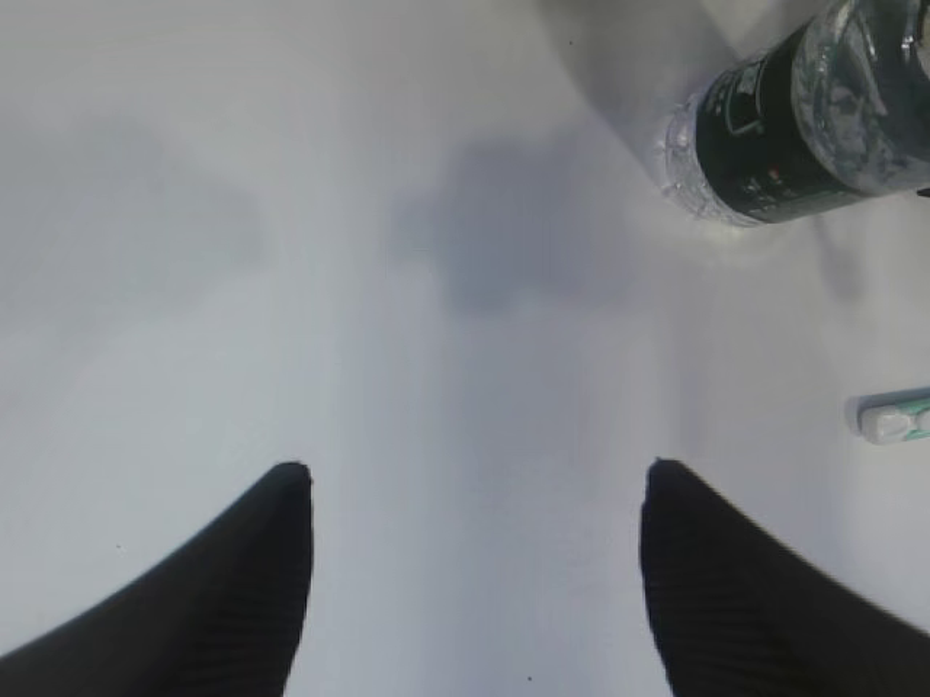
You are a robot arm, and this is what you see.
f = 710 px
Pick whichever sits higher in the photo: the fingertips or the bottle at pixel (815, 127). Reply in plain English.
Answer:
In the photo, the bottle at pixel (815, 127) appears higher than the fingertips.
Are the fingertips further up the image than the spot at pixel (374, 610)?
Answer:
Yes.
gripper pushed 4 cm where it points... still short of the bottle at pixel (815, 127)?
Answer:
Yes.
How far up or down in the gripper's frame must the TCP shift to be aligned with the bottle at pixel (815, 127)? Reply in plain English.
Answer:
For the arm to point straight at the bottle at pixel (815, 127), its up/down shift in the gripper frame is 5.2 cm up.
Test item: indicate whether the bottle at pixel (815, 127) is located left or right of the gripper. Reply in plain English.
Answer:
With respect to the fingers, the bottle at pixel (815, 127) is located on the right.
